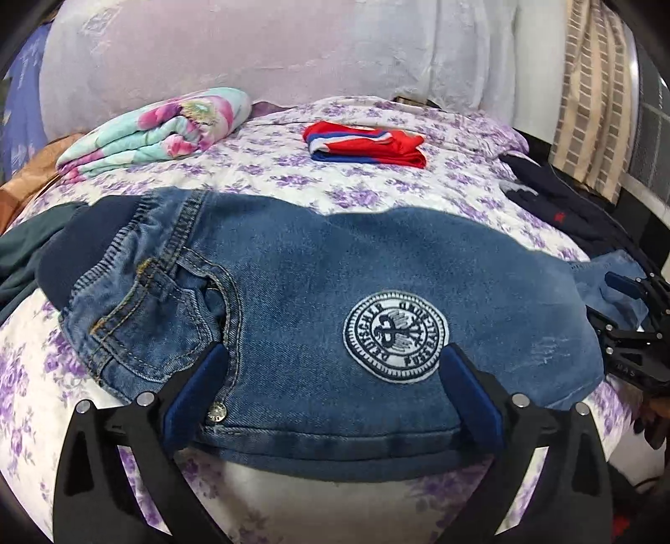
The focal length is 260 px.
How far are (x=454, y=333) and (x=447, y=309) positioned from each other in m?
0.014

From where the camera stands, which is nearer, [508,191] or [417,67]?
[508,191]

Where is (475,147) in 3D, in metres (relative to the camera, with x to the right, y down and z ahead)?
(0.443, -0.394, 0.633)

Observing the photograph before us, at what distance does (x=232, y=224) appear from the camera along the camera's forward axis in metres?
0.138

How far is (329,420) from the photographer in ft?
0.280

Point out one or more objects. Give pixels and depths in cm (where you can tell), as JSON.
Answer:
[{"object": "dark green garment", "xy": [21, 256]}, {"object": "folded floral blanket", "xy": [158, 130], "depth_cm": 33.2}, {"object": "purple-flowered sheet", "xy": [377, 189], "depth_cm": 31.5}]

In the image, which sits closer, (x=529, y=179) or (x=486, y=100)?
(x=529, y=179)

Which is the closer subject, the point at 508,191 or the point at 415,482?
the point at 415,482

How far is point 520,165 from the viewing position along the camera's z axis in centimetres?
44.4

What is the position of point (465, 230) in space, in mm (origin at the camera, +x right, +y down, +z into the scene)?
(85, -29, 148)

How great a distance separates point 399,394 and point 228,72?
891 mm

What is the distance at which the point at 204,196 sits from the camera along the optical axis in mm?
132

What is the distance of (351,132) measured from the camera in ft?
1.559

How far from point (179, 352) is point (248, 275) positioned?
0.168ft

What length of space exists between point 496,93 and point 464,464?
1172 millimetres

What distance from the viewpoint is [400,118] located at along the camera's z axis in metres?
0.628

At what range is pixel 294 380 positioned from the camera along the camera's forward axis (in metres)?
0.098

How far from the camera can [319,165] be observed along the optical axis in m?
0.375
